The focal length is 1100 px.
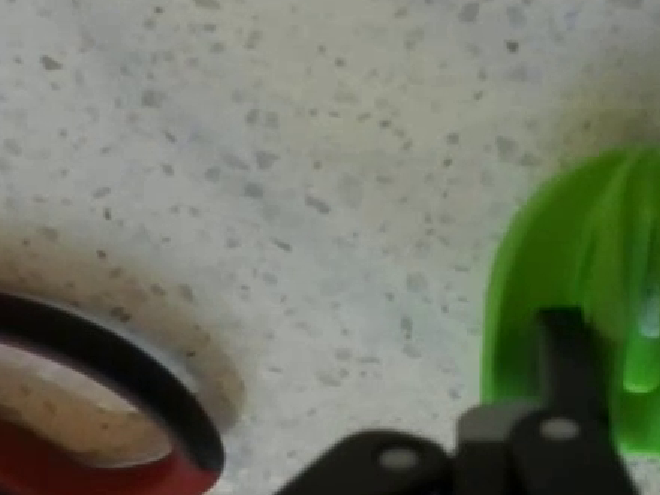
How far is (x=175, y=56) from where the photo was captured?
0.655 feet

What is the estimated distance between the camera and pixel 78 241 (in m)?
0.220

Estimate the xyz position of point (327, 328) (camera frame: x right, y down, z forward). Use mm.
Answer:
(0, 16, 222)

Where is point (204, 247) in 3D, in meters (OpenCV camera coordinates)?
(-0.024, 0.000, 0.217)

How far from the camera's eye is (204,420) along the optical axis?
22.6 cm

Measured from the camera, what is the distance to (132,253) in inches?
8.66

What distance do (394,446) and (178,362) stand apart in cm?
11.5

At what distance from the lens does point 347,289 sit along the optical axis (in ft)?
0.713

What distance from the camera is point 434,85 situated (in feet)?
0.641

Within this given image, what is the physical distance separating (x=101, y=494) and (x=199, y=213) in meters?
0.064

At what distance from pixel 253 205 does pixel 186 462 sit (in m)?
0.055

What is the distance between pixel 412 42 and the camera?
19.2 centimetres

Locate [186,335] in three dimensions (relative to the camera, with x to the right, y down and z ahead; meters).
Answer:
(-0.029, 0.018, 0.228)

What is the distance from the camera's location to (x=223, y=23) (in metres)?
0.196

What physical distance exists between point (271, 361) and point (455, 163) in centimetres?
5.8

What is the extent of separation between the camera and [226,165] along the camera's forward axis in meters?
0.208
